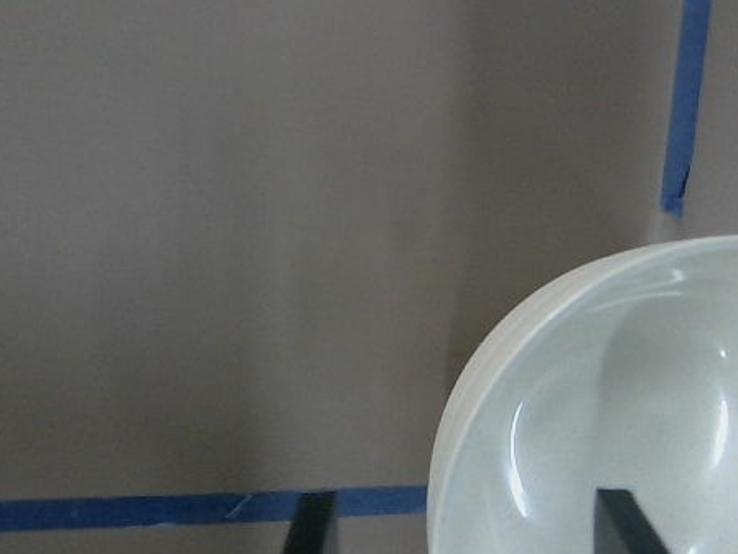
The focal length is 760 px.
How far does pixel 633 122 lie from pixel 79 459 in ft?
0.653

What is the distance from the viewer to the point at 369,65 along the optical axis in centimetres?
22.3

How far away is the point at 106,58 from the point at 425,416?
143 mm

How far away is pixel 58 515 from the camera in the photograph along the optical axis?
0.232m

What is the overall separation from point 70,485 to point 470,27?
0.181m

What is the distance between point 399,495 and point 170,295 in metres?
0.097

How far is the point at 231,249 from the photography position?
0.227 m

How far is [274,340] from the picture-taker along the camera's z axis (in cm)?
23.4

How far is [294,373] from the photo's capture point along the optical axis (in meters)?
0.237

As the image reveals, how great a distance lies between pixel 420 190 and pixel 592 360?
0.080m

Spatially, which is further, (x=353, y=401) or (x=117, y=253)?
(x=353, y=401)

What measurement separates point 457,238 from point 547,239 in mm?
30

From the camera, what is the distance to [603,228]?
24.6 centimetres

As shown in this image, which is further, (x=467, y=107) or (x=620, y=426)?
(x=620, y=426)

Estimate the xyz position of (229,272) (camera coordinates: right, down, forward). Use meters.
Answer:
(-0.041, -0.001, 0.228)

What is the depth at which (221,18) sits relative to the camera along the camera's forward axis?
0.702 ft

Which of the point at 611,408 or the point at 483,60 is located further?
the point at 611,408

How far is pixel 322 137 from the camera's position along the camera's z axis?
0.225 metres

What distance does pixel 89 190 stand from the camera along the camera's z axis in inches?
8.55

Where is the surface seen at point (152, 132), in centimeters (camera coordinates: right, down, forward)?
(-6.1, -4.1, 21.7)

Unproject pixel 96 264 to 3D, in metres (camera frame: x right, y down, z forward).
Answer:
(-0.077, -0.004, 0.221)
